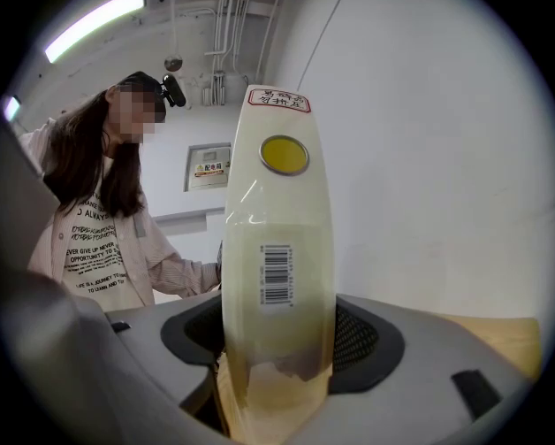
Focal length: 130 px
Along the camera's viewing axis, the point at (251, 258) is 7.3 centimeters out.
Along the camera's viewing axis, the point at (265, 184) is 8.4 centimeters out.
Along the camera's viewing axis, the point at (178, 150) is 106.6 centimeters out.
Along the camera's viewing axis, the point at (206, 141) is 114.8 centimeters out.
Along the camera's viewing axis, the point at (185, 255) is 102.7 centimeters out.
